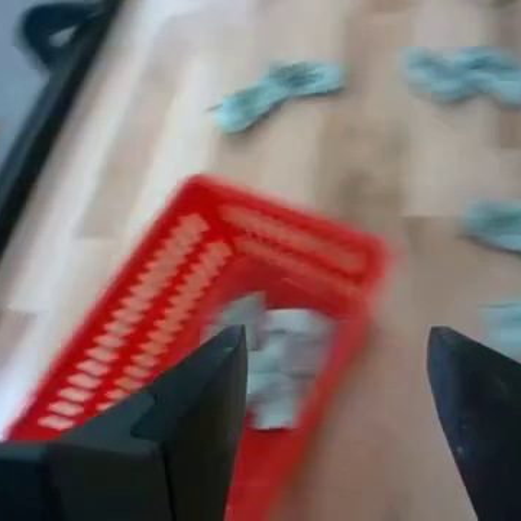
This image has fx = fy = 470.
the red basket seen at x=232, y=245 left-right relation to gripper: Left.
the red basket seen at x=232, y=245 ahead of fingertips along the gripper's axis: 150mm.
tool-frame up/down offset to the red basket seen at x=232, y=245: Down by 23mm.
